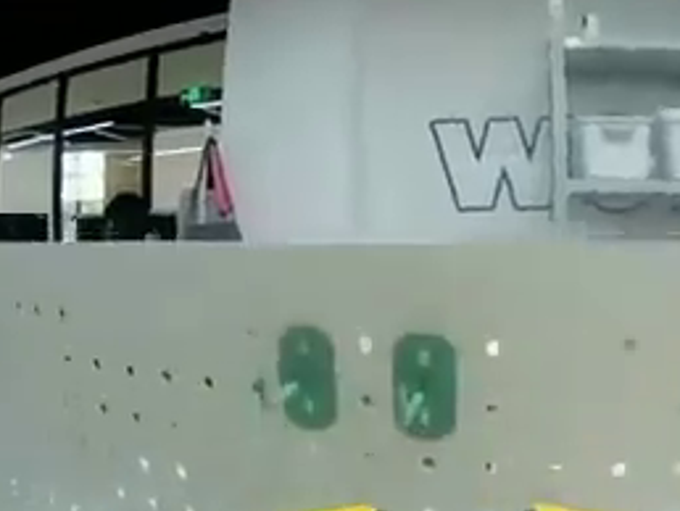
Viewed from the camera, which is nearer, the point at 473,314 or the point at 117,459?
the point at 473,314

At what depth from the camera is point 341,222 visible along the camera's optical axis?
2.680 metres

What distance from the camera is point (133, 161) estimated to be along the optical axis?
13.211 ft

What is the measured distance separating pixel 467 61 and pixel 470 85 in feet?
0.417

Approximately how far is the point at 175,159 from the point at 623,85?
9.693 ft

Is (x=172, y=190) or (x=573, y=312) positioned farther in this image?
(x=172, y=190)

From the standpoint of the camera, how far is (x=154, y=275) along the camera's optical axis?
0.255m

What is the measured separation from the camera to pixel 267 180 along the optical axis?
2795mm

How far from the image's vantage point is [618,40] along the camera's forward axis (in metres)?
1.823

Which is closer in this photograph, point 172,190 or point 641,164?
point 641,164

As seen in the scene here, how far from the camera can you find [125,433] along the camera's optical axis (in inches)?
10.84

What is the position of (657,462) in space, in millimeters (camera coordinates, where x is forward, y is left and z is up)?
(178, -119, -82)

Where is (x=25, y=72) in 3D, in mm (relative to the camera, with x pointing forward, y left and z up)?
(4280, 2927, 1594)

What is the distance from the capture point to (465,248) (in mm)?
200

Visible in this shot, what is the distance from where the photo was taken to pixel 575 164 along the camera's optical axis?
74.90 inches

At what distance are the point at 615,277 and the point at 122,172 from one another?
4338mm

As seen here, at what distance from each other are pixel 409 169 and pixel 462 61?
0.610 m

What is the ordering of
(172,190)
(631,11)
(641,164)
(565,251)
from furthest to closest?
(172,190), (631,11), (641,164), (565,251)

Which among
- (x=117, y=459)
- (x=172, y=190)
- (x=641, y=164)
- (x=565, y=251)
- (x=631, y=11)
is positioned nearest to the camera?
(x=565, y=251)

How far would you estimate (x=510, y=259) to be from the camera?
19.4 centimetres

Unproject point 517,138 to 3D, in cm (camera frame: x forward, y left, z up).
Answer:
(254.4, -84.5, 57.0)

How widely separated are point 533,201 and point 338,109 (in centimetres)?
105.0

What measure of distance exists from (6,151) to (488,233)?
446.2 centimetres
